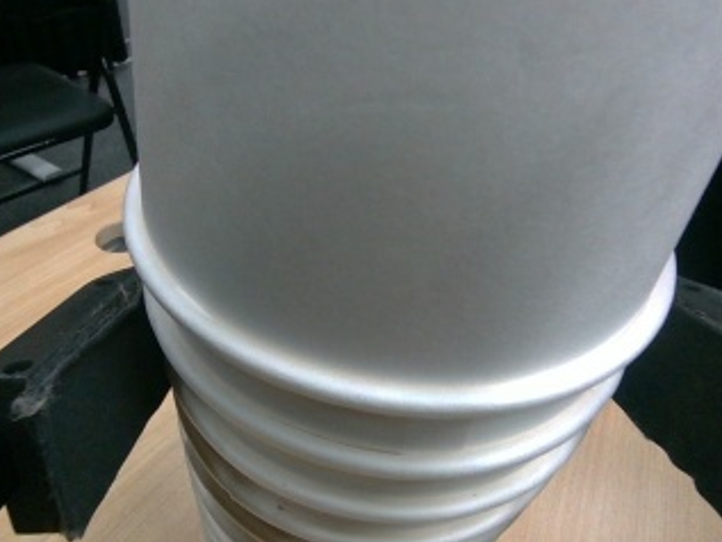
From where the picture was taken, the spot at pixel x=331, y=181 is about 43 mm away.
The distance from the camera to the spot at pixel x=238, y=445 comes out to 68 mm.
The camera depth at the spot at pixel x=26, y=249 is 429 mm.
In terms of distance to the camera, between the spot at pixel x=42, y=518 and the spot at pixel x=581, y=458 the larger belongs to the spot at pixel x=581, y=458.
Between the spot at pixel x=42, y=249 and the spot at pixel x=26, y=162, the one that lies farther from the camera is the spot at pixel x=26, y=162.
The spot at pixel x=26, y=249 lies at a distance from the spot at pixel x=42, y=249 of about 13 mm.
